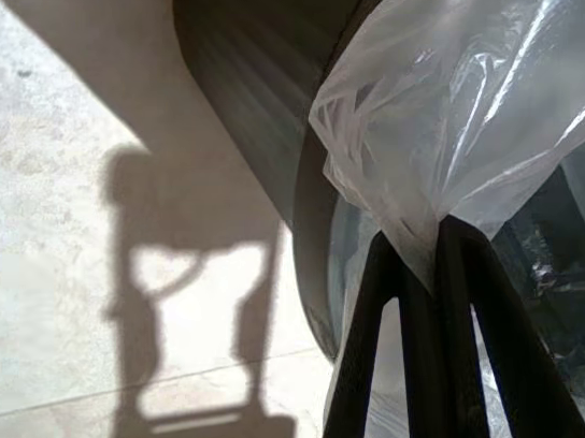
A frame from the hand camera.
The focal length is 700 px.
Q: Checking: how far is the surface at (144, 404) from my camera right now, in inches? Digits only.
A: 22.4
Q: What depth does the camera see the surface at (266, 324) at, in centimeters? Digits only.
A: 58.3
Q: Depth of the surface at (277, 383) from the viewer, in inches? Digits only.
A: 24.3
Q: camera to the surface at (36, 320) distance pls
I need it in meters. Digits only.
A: 0.498
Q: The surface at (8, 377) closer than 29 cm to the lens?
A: No.
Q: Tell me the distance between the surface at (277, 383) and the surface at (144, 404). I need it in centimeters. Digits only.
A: 11.7
